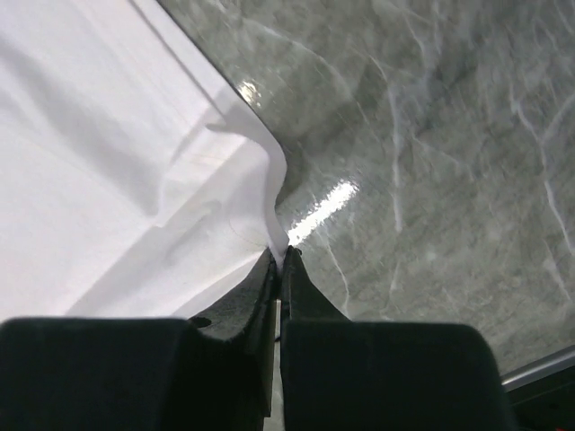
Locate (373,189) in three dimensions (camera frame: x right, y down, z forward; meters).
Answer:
(0.044, -0.014, 0.200)

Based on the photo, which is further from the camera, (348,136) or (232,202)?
(232,202)

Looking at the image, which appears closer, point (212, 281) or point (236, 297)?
point (236, 297)

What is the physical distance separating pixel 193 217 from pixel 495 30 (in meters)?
0.192

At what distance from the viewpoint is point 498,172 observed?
7.24 inches

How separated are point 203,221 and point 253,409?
173 millimetres

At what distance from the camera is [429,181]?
19.2cm

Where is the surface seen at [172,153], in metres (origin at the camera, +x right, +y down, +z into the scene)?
(-0.072, -0.036, 0.209)

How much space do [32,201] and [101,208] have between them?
53 mm

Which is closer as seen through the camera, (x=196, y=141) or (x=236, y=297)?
(x=236, y=297)

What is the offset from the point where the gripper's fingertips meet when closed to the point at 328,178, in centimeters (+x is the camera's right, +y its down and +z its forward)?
(2.4, -3.9, 5.2)

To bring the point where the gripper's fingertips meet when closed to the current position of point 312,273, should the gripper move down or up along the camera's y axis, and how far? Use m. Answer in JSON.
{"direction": "down", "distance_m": 0.021}

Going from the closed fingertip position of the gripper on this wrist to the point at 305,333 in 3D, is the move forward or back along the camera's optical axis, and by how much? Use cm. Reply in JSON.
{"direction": "back", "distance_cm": 11.6}

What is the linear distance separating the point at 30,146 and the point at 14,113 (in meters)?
0.021

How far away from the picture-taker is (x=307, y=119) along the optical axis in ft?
0.616

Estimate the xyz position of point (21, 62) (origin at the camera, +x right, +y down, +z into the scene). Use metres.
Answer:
(-0.155, -0.086, 0.199)

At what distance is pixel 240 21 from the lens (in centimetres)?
17.1

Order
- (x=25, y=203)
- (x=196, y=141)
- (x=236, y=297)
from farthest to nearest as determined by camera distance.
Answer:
(x=25, y=203)
(x=196, y=141)
(x=236, y=297)

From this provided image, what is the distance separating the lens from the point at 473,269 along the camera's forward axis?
21.3 centimetres

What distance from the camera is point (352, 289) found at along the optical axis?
0.236m

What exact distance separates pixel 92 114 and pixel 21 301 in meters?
0.206

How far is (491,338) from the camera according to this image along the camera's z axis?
0.235m

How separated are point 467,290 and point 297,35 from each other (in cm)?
17.9

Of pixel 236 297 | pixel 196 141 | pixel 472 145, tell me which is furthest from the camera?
pixel 196 141

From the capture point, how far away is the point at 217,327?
7.1 cm

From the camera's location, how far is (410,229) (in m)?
0.208

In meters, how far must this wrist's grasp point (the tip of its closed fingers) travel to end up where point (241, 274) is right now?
0.107
